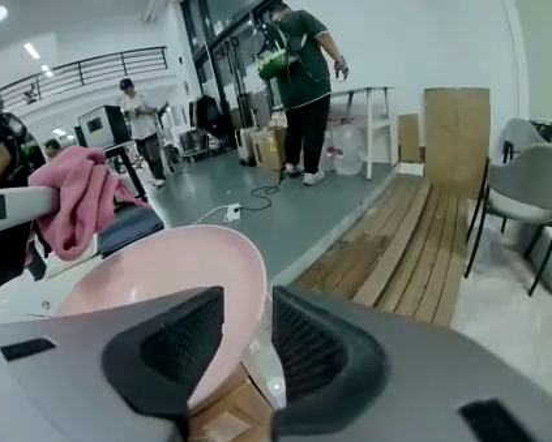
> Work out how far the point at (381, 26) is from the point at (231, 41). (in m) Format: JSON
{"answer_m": 2.97}
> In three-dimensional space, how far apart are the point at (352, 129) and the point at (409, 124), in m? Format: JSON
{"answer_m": 0.67}
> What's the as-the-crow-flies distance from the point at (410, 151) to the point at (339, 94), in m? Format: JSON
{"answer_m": 0.96}
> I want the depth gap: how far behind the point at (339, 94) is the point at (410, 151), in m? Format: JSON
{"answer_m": 0.25}
